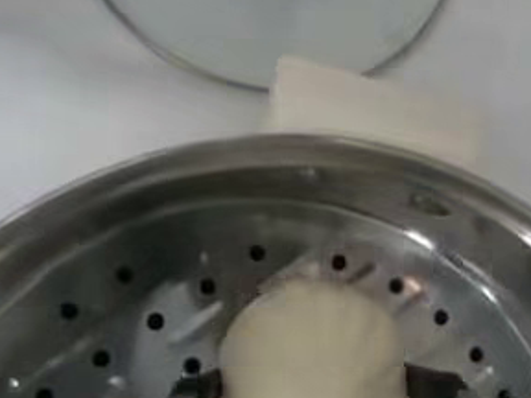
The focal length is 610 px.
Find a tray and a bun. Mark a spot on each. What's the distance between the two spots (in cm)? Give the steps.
Tray: at (67, 374), depth ~ 24.3 cm
Bun: at (314, 347), depth ~ 23.6 cm
Difference in the image plane ~ 10.0 cm
Depth difference = 24.3 - 23.6 = 0.7 cm
Straight-line distance = sqrt(difference in the image plane**2 + depth difference**2) = sqrt(10.0**2 + 0.7**2) = 10.0 cm
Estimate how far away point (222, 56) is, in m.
0.42
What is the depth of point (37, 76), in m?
0.40
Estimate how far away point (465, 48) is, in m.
0.45
